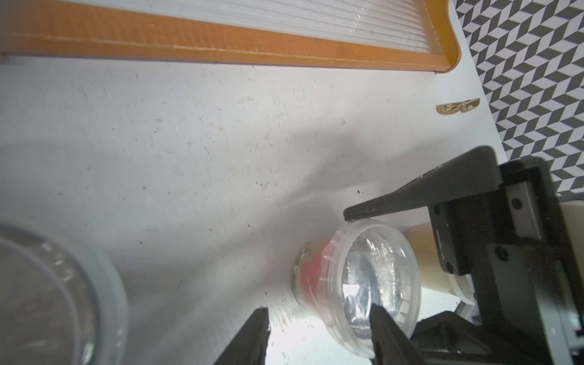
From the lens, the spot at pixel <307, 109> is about 19.4cm away.
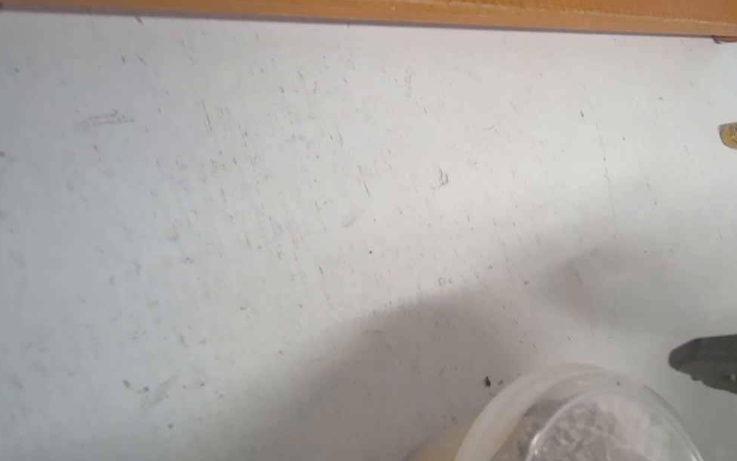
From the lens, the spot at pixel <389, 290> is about 16.2cm away.
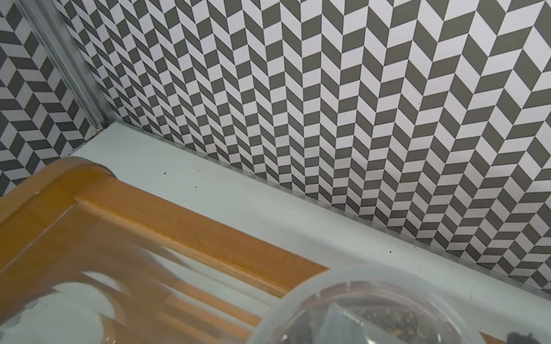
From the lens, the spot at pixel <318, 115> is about 41.8cm away.
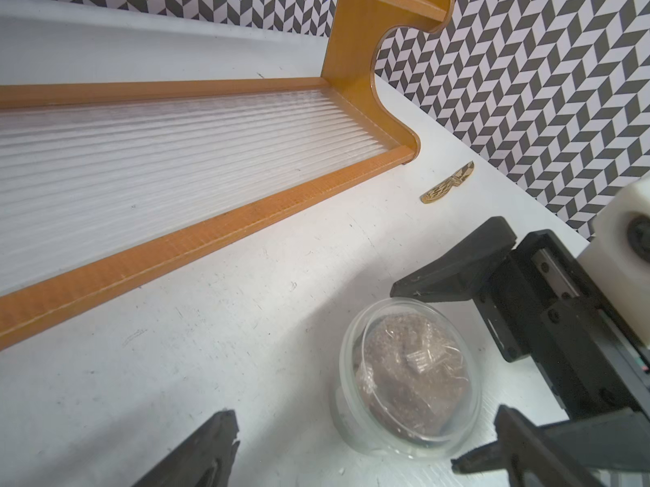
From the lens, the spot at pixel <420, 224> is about 31.6cm away.
